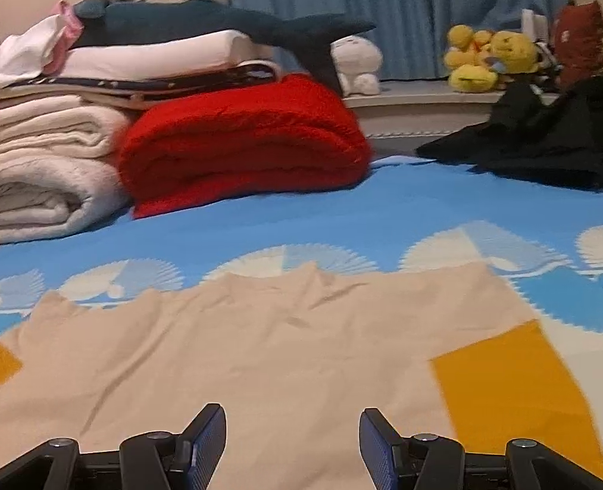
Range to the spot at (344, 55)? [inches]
The camera is separated from the spot at (344, 55) by 55.8 in.
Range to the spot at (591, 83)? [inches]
The camera is separated from the spot at (591, 83) by 35.1 in.
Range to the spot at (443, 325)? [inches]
The camera is separated from the spot at (443, 325) by 16.7 in.
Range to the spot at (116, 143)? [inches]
The camera is separated from the spot at (116, 143) by 41.2 in.
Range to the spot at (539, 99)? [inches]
The camera is separated from the spot at (539, 99) by 44.6 in.
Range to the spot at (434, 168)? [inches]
The camera is separated from the spot at (434, 168) by 42.4 in.
